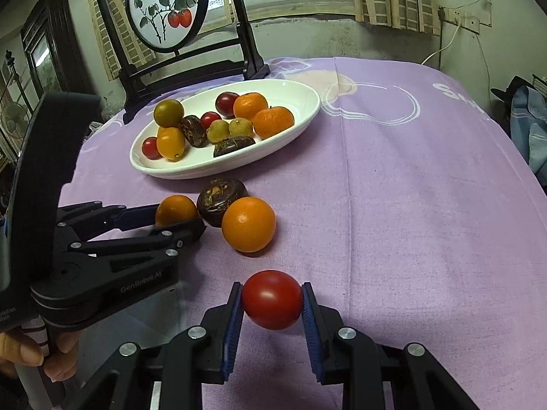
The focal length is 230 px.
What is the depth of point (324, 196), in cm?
18.7
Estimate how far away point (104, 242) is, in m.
0.105
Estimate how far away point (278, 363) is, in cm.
11.7
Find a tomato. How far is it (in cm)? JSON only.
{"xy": [271, 300], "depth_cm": 10.1}
